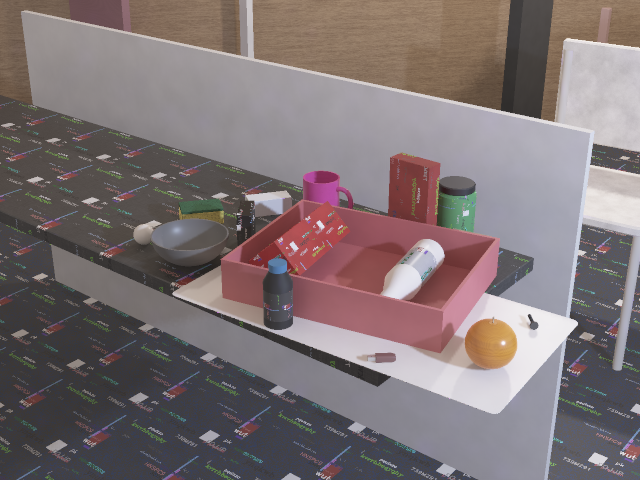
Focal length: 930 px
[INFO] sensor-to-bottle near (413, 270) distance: 1.59 m
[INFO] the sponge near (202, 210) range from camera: 1.88 m
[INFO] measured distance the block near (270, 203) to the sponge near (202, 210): 0.15 m
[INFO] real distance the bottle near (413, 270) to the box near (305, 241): 0.20 m
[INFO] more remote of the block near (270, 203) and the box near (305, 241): The block
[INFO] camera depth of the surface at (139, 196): 2.04 m
